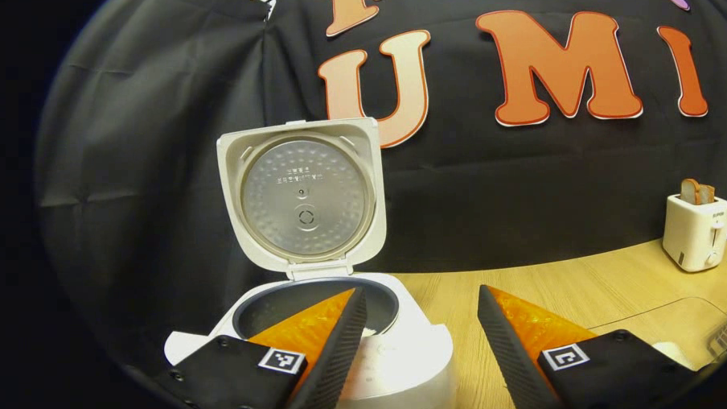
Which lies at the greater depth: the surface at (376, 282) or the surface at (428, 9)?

surface at (428, 9)

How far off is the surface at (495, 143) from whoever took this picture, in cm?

46.9

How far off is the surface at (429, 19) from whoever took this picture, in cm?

47.0

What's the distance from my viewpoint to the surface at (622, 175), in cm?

36.3

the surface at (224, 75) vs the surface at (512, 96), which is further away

surface at (224, 75)

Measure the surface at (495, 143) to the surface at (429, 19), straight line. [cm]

40.2

